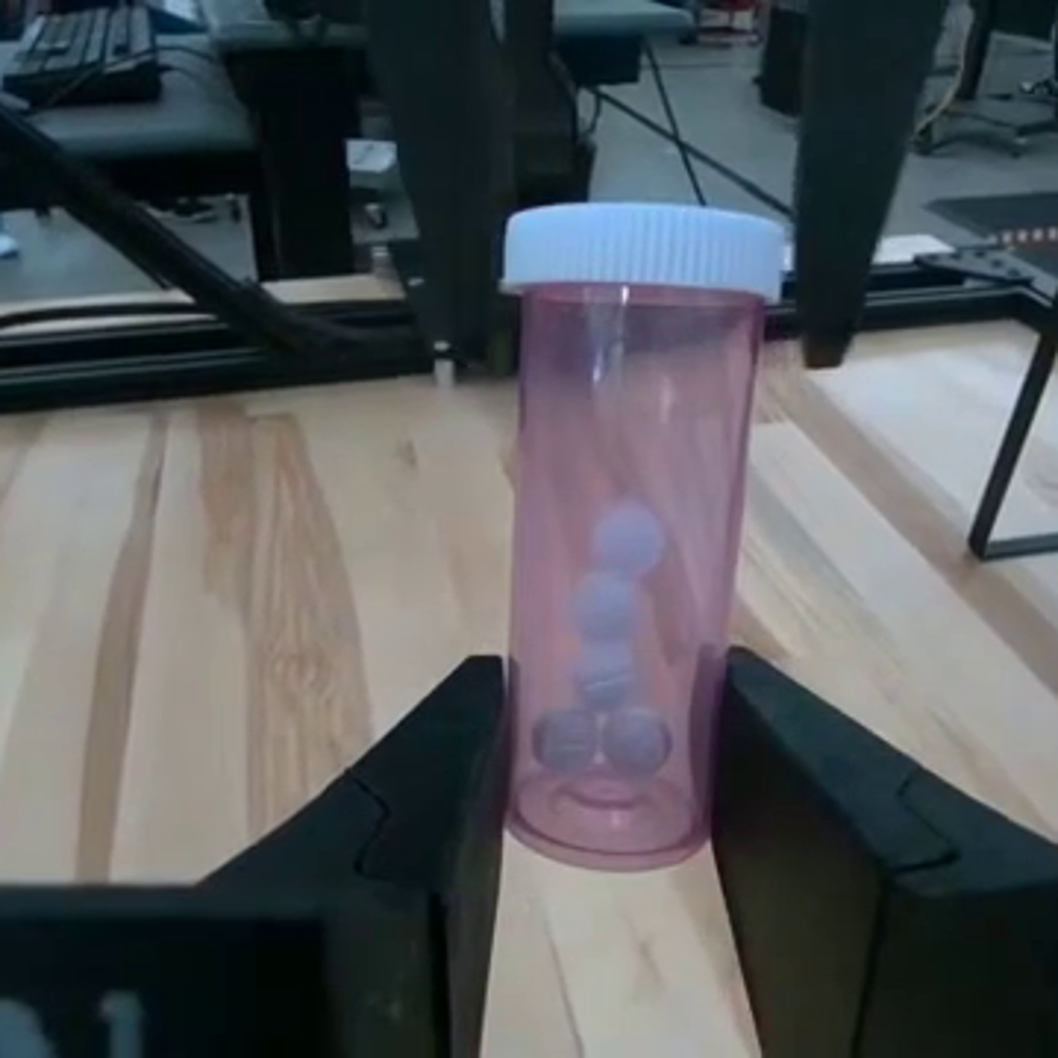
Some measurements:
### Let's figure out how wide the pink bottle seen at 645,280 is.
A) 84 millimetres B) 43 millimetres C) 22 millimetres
C)

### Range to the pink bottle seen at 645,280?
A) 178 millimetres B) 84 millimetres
B)

